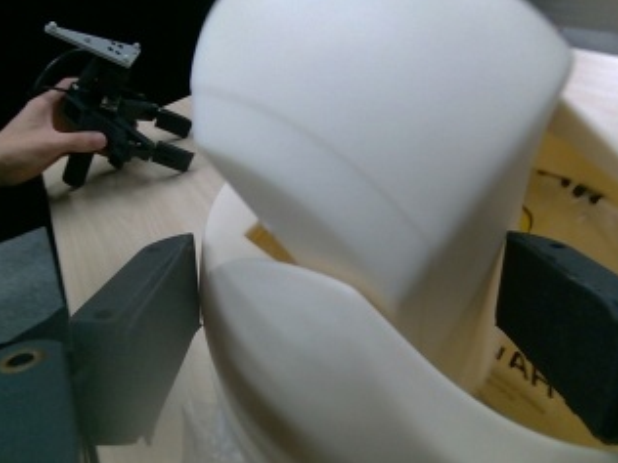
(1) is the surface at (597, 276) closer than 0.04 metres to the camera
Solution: nope
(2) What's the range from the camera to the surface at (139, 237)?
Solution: 0.384 metres
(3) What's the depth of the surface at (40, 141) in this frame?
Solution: 0.395 metres
